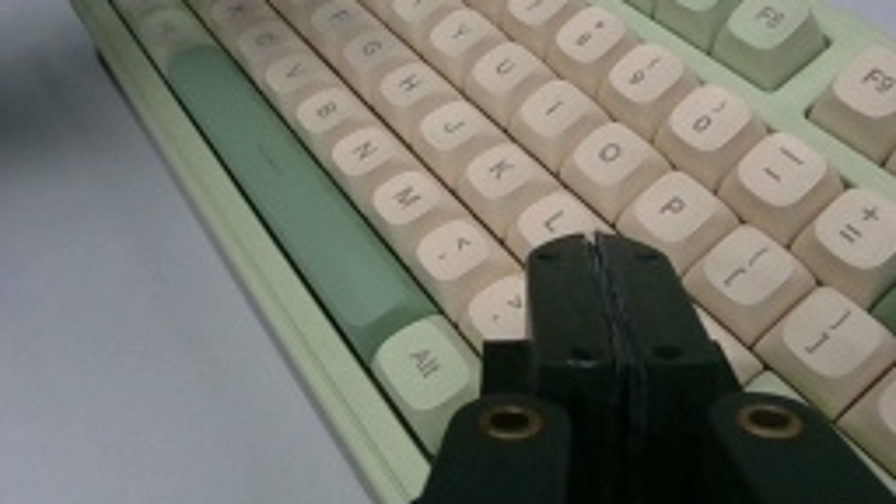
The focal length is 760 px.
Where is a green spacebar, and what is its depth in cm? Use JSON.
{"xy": [362, 285], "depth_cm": 15.6}
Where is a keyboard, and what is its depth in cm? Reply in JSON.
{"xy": [439, 82], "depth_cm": 18.4}
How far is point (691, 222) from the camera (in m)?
0.146
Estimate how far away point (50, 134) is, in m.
0.247
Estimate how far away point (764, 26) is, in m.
0.163
